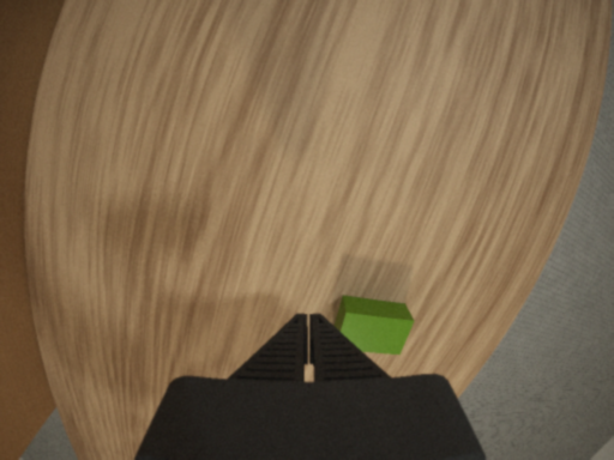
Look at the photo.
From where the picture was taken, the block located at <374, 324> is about 8 inches away.
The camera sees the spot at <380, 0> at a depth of 7 inches.
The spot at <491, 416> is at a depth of 51 inches.
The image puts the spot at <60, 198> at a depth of 8 inches.
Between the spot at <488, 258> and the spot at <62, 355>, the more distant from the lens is the spot at <62, 355>.
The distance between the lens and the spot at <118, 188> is 8 inches.
